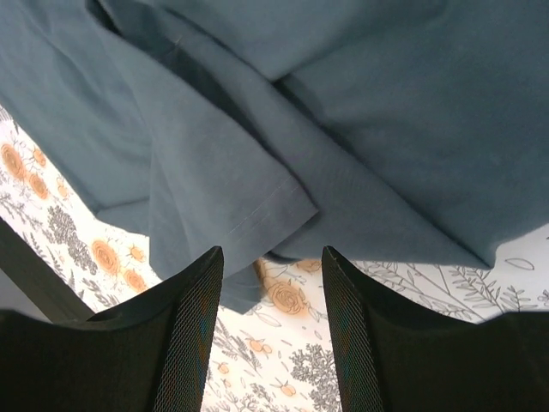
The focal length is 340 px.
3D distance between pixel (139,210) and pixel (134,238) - 2 in
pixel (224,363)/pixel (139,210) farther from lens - pixel (224,363)
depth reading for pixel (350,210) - 7 in
